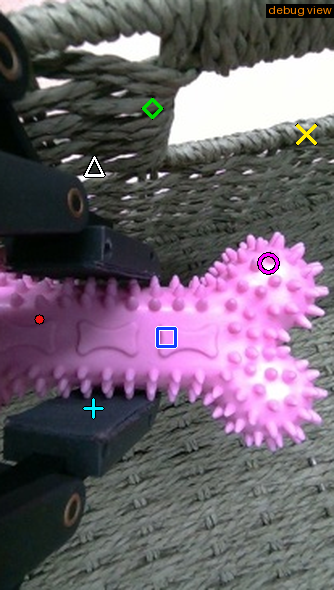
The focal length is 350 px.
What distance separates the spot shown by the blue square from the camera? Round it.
Approximately 7 cm.
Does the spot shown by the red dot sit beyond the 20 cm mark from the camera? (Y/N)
N
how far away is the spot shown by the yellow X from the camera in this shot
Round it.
I'd say 11 cm.
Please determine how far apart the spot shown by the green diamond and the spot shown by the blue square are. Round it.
About 5 cm apart.
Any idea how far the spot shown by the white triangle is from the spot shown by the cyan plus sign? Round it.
That's roughly 6 cm.
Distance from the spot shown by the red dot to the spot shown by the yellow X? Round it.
Close to 10 cm.
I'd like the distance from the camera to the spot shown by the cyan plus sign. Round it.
About 8 cm from the camera.
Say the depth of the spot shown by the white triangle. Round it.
Roughly 8 cm from the viewpoint.
